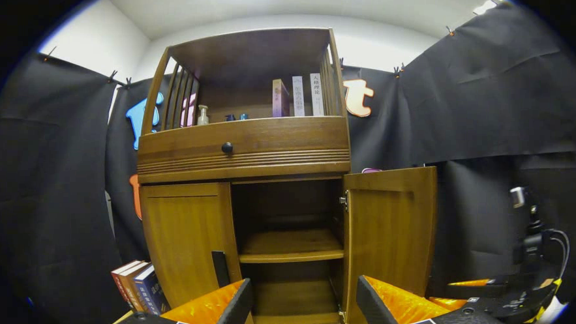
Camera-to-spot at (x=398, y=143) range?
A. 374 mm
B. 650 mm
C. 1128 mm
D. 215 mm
C
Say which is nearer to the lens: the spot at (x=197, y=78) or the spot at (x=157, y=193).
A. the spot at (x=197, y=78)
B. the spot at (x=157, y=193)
B
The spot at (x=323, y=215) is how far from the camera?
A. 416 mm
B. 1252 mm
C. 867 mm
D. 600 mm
C
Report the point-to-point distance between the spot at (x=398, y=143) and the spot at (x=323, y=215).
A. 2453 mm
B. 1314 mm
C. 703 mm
C
